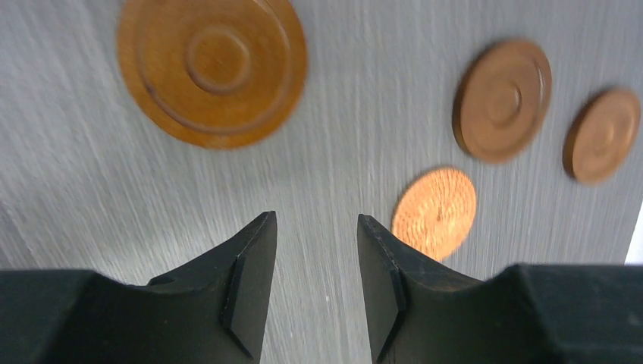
(1) Seen from the camera, does the rimmed brown coaster near (x=213, y=60) appear closer or farther than the ringed coaster near (x=601, y=136)? Return JSON.
Solution: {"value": "closer"}
(2) which way do i move the gripper sideways to get away from the rimmed brown coaster near (x=213, y=60)? Return JSON.
Solution: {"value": "right"}
(3) Is the gripper situated to the left of the ringed coaster near (x=601, y=136)? Return JSON.
Solution: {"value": true}
